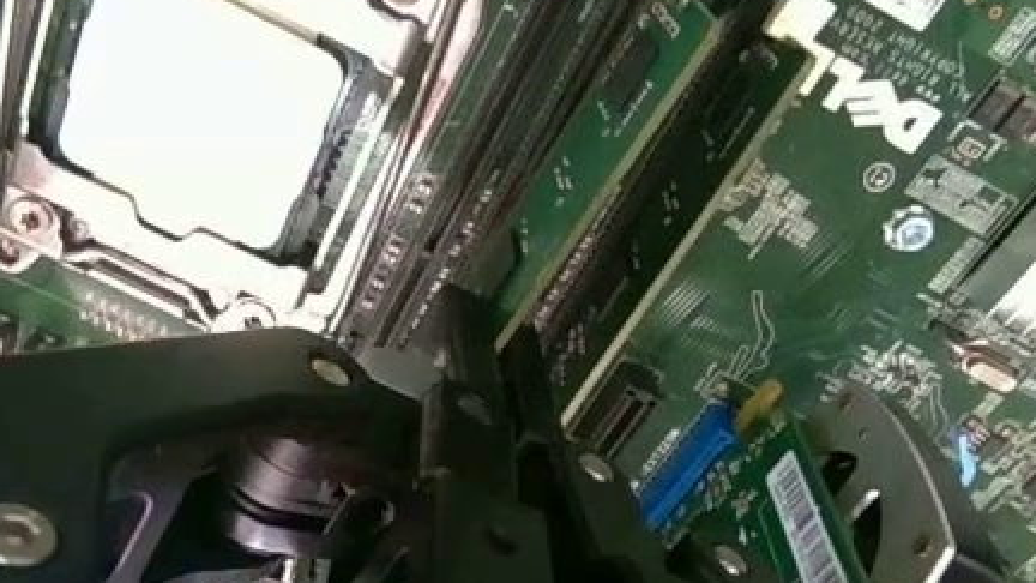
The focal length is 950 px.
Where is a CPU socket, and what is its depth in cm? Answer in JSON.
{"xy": [250, 44], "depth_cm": 15.7}
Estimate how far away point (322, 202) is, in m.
0.172
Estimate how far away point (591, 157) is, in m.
0.154
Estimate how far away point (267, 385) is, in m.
0.110
